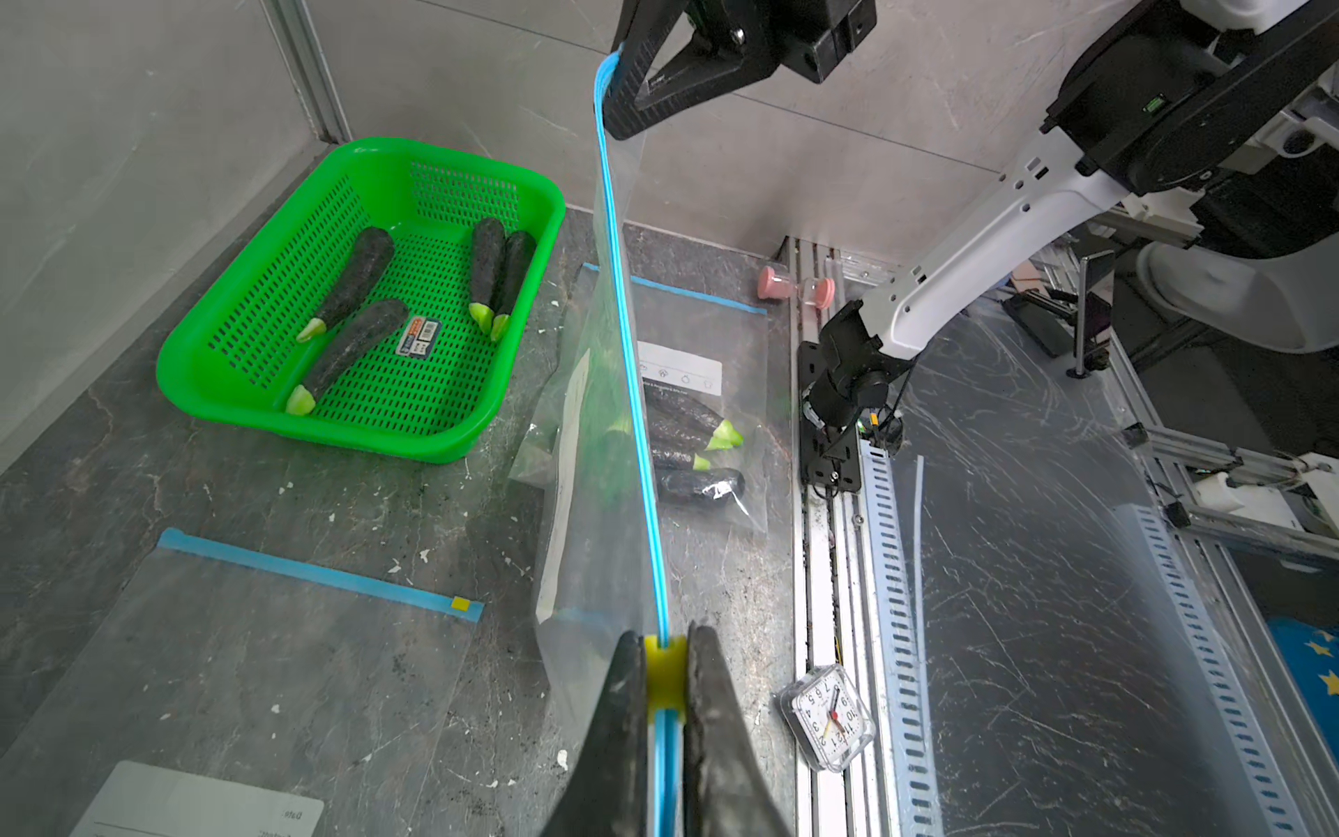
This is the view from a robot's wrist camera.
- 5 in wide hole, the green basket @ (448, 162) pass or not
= No
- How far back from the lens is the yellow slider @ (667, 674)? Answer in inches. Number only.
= 3.3
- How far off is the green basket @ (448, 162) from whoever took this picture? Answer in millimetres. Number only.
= 577
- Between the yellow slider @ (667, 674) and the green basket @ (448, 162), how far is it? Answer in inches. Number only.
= 25.5
